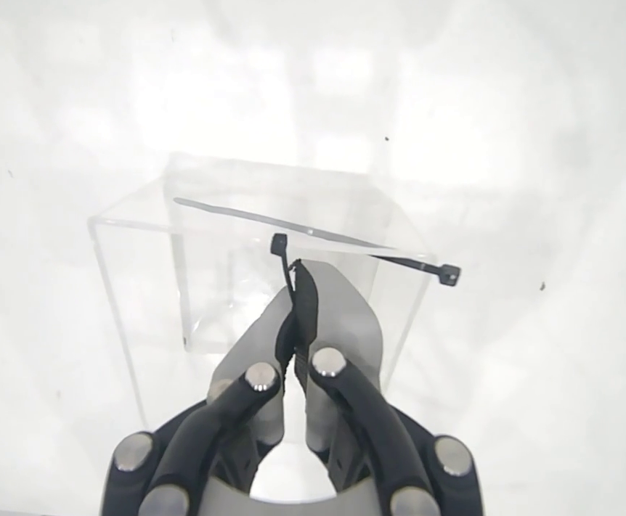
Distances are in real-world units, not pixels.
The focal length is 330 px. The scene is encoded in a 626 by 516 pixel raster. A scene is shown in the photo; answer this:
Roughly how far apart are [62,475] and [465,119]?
36.4 cm

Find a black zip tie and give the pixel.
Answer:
(281, 252)

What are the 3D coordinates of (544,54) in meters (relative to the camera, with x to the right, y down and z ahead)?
(0.069, -0.060, 0.100)

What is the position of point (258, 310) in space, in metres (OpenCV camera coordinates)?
(-0.026, 0.026, 0.153)

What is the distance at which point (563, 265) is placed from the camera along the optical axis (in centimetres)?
13.2

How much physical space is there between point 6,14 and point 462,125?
14.0 cm

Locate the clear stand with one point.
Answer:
[122,265]

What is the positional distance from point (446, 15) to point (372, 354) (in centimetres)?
9.9

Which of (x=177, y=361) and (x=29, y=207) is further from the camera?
(x=177, y=361)

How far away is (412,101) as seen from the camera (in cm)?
10.8

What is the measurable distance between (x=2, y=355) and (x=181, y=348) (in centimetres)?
10.3

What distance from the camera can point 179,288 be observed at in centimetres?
14.9

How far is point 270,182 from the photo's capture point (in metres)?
0.123

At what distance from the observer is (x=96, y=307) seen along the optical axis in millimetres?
158

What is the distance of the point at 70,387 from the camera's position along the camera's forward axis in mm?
191

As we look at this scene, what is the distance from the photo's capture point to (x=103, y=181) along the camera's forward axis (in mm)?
125

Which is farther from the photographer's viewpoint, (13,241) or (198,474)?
(13,241)

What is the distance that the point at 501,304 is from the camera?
0.142 m

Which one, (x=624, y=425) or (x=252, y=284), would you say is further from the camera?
(x=624, y=425)
